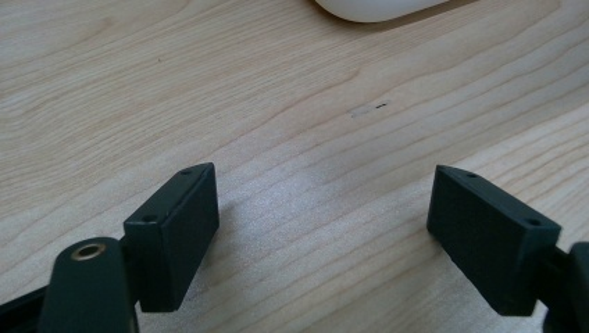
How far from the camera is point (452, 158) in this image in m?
0.12

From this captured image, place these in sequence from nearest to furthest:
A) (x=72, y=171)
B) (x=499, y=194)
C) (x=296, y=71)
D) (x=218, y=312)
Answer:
(x=499, y=194) → (x=218, y=312) → (x=72, y=171) → (x=296, y=71)

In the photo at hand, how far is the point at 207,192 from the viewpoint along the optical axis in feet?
0.28

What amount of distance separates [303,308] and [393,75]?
0.11 meters

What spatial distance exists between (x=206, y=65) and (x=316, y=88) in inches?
2.06

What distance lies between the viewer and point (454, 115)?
0.13 m

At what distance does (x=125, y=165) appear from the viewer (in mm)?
114

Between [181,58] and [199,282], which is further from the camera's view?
[181,58]

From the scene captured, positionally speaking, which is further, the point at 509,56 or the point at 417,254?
the point at 509,56

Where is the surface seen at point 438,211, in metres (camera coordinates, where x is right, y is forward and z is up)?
(0.042, 0.087, -0.013)

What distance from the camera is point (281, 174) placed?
113 mm

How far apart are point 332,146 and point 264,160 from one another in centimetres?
2.7

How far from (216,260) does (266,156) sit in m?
0.04

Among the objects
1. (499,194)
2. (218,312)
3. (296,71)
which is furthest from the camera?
(296,71)

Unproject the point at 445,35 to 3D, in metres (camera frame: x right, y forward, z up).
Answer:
(0.077, 0.152, 0.067)

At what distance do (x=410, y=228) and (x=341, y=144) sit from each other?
0.04 metres

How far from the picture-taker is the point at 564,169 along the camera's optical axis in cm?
11.4

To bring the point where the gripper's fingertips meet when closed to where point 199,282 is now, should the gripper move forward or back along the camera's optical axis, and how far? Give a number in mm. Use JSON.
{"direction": "back", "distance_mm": 18}

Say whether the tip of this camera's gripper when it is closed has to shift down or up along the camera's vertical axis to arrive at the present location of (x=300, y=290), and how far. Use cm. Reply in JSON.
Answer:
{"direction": "down", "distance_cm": 3.2}

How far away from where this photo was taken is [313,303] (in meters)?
0.09

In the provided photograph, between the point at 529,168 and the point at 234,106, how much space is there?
0.393 ft

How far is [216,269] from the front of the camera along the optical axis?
0.10m

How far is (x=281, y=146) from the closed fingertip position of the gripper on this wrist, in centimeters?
2.2

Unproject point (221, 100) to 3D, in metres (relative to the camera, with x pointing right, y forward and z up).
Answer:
(-0.031, 0.130, 0.028)

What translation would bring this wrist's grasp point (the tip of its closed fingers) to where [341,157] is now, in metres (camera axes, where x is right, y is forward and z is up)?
(0.008, 0.004, 0.010)

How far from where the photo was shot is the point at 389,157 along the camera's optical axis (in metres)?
0.12

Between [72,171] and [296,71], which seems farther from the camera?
[296,71]
